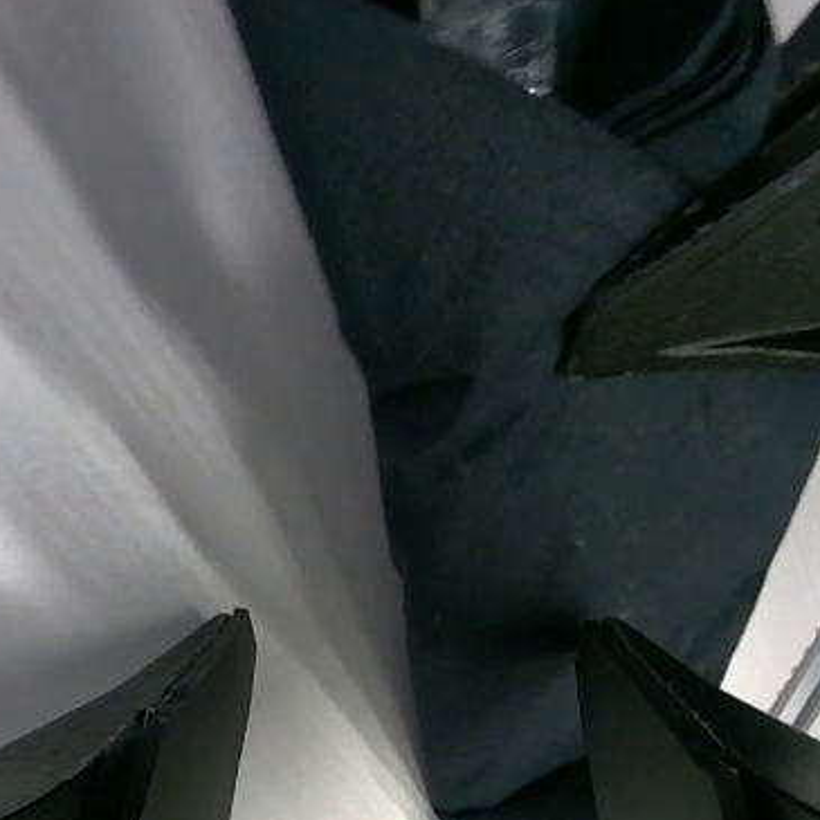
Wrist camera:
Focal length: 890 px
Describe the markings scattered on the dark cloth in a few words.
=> Small, faint pale specks
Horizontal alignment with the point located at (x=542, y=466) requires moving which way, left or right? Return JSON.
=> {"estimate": "right"}
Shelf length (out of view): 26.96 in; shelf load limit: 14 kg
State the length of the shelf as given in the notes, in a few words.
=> 26.96 in
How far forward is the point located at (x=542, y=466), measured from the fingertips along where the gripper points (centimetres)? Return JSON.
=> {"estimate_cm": 1.1}
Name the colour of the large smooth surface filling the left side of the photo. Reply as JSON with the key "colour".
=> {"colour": "grey"}
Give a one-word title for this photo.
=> Fabric
